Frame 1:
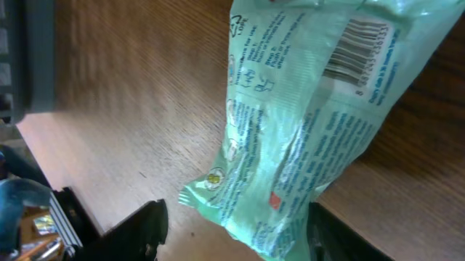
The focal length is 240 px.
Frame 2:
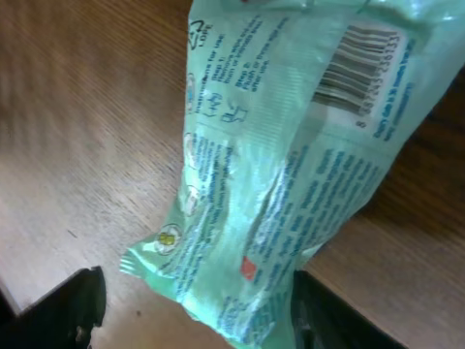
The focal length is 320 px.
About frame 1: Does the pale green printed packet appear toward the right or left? right
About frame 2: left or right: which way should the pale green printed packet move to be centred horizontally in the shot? left
